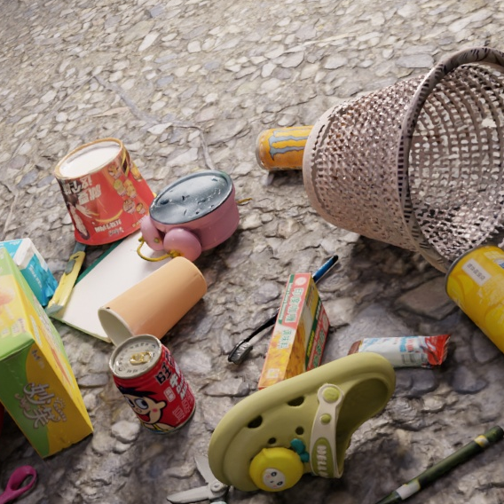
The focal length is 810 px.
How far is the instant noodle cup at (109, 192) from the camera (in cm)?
118.7
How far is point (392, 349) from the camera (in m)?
0.80
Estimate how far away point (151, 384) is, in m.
0.83
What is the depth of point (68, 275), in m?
1.14
